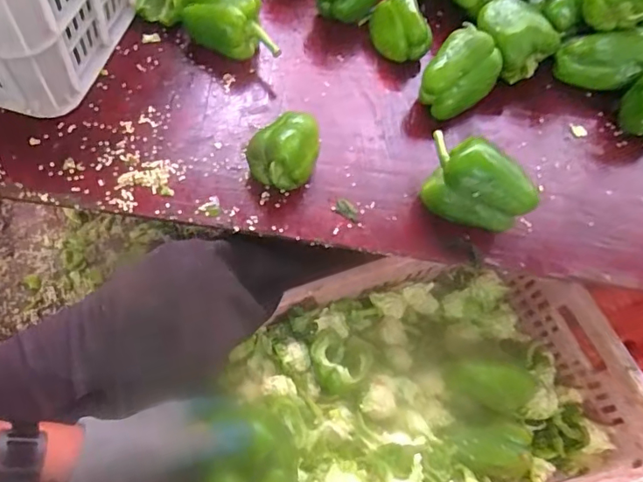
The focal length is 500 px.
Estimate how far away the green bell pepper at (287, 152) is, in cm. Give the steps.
Edge pixels: (286, 112), (286, 193)
True span ≈ 9.1 cm
Span in pixels = 193 - 112 = 81 px
Depth = focal length × true span / span in pixels = 500 × 9.1 / 81 = 56.2 cm
